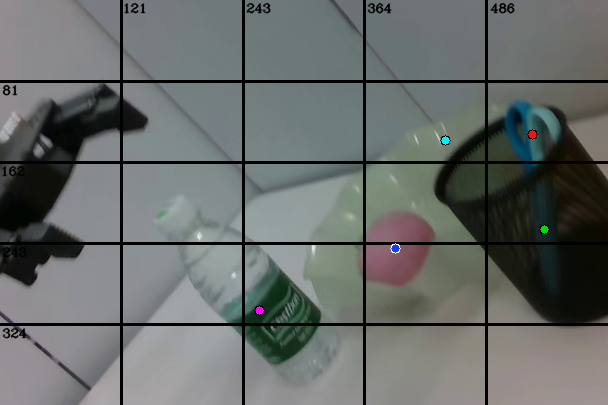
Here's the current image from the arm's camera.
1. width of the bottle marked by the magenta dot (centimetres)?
5.7 cm
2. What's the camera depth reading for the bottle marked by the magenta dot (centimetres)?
50.2 cm
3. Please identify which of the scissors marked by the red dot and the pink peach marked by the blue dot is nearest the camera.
The scissors
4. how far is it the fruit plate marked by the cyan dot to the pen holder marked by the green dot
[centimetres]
23.8 cm
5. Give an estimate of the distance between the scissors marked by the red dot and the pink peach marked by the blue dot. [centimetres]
15.3 cm
